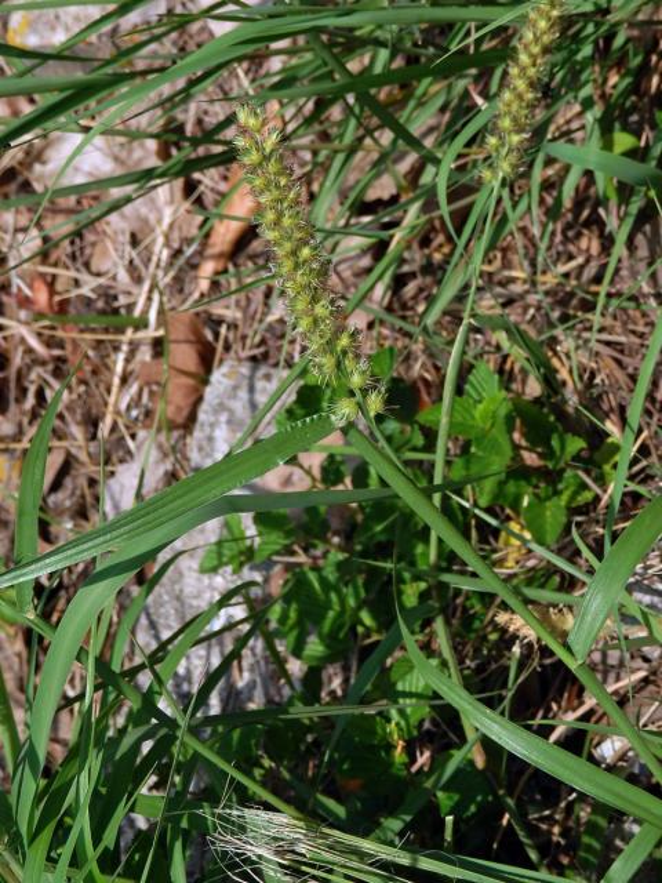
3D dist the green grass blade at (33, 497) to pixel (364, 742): 11.7 cm.
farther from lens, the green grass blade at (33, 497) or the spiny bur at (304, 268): The green grass blade.
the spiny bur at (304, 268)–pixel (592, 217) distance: 21.4 cm.
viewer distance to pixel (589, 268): 48.6 cm.
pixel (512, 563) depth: 45.0 cm.
